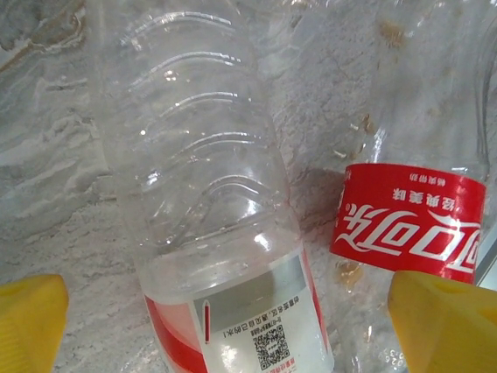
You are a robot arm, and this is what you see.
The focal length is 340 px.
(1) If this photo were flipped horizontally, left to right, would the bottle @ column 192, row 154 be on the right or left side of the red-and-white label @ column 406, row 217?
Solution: Right
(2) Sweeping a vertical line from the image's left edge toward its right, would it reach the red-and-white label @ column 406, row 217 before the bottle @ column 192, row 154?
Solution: No
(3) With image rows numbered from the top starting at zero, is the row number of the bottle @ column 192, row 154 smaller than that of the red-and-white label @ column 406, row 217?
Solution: Yes
